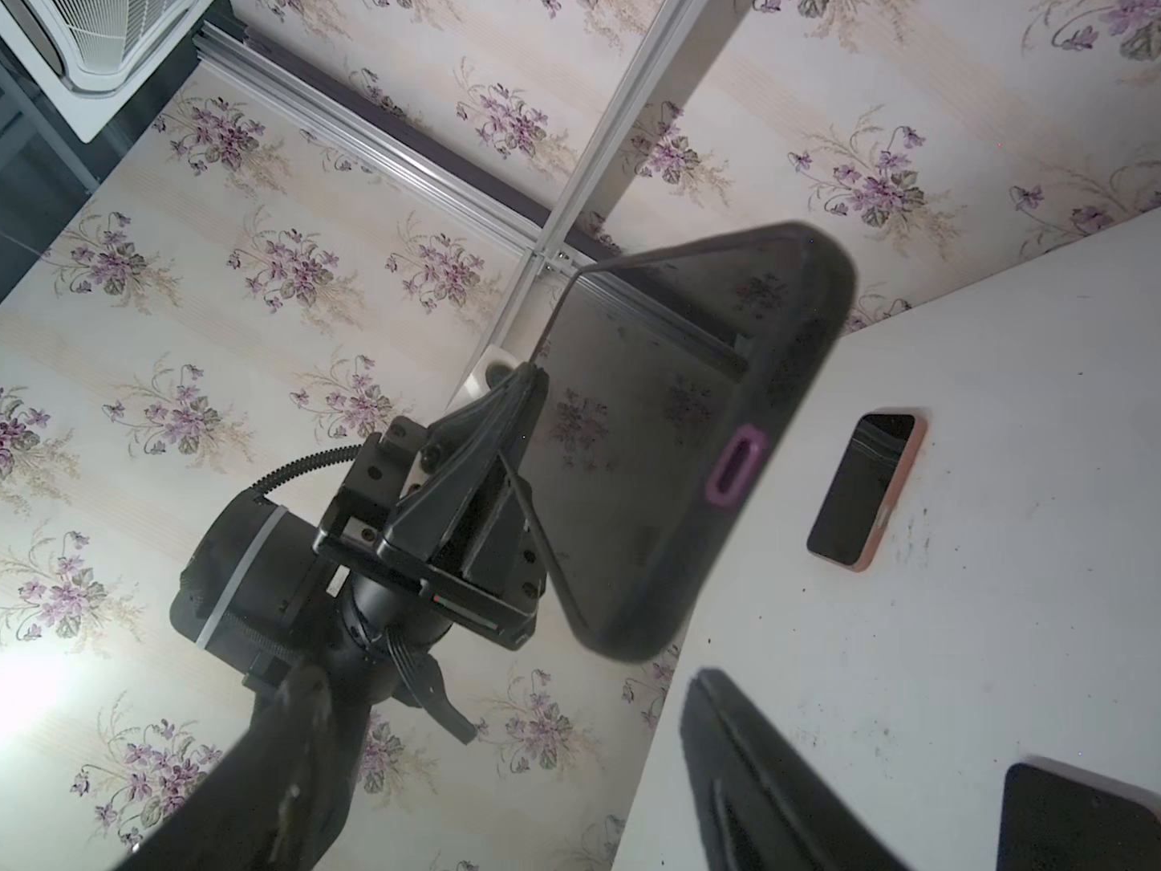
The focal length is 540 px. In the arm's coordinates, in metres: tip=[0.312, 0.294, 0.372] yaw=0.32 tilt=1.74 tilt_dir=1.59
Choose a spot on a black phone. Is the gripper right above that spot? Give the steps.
Black phone: pixel (688, 339)
Spot straight below the gripper: right of the image
Error right in the image ≈ 0.067 m (as if seen from straight overhead; perspective puts the point's pixel left of the landing spot)
Error up in the image ≈ 0.012 m
Image right, in the arm's axes = (cos(yaw), sin(yaw)) = (cos(0.32), sin(0.32)) = (0.949, 0.315)
Image up, in the arm's axes = (-sin(yaw), cos(yaw)) = (-0.315, 0.949)
Move = error right × image right + error up × image up = 0.067 × (0.949, 0.315) + 0.012 × (-0.315, 0.949) = (0.060, 0.032) m
New position = tip + move = (0.312, 0.294) + (0.060, 0.032) = (0.372, 0.326) m
Distance to move = √(0.060² + 0.032²) = 0.068 m
Lined up (within 0.02 m)? 0.068 ≥ 0.02, so no
